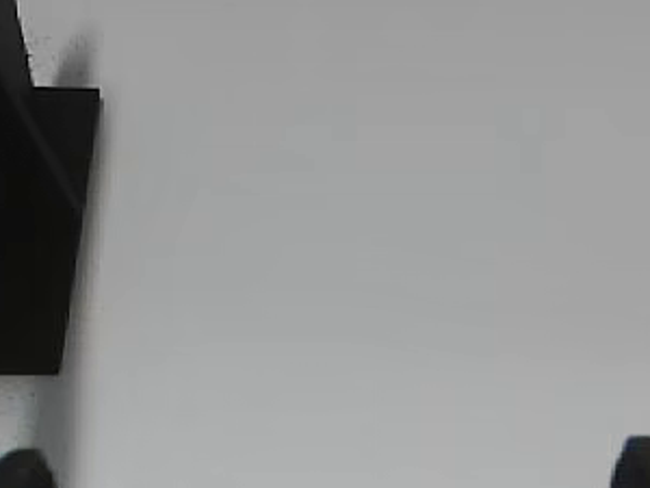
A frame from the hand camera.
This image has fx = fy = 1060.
Prompt: closest to cam between pixel [427, 103] and pixel [388, 304]?
Response: Pixel [388, 304].

Prompt: Range to pixel [516, 345]? A rough figure will do.
Response: 16 inches.

Prompt: Report the point-to-point distance between pixel [516, 345] and pixel [174, 252]. A rough figure will do.
Response: 6 inches.

Prompt: Report the point-to-point distance between pixel [219, 246] and pixel [183, 345]. A rough figure will do.
Response: 2 inches.

Prompt: Give the depth of pixel [219, 246] relative to the camera. A rough figure will do.
Response: 17 inches.

Prompt: Camera distance of pixel [321, 135]? A rough figure will do.
Response: 19 inches.

Prompt: How far into the scene is pixel [174, 252], counting from the camera? A rough figure will do.
Response: 17 inches.

